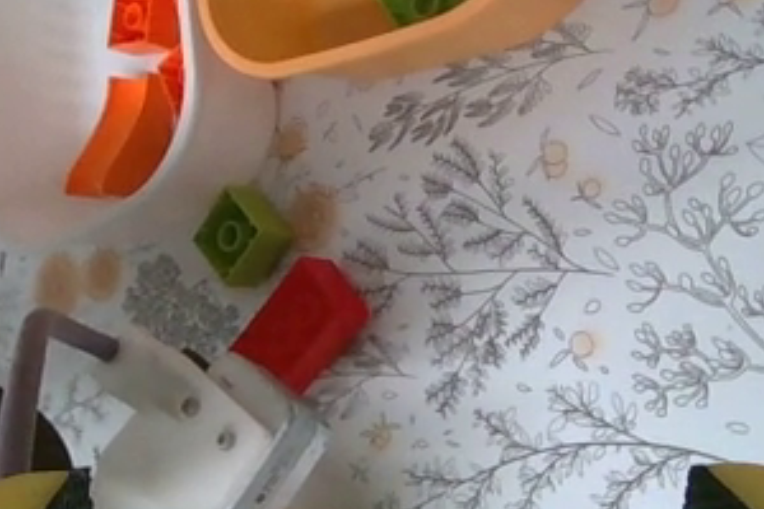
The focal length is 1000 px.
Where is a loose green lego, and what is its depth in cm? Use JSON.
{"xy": [240, 232], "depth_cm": 43.2}
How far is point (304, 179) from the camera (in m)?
0.44
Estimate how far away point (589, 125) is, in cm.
36.0
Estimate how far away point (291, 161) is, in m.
0.45
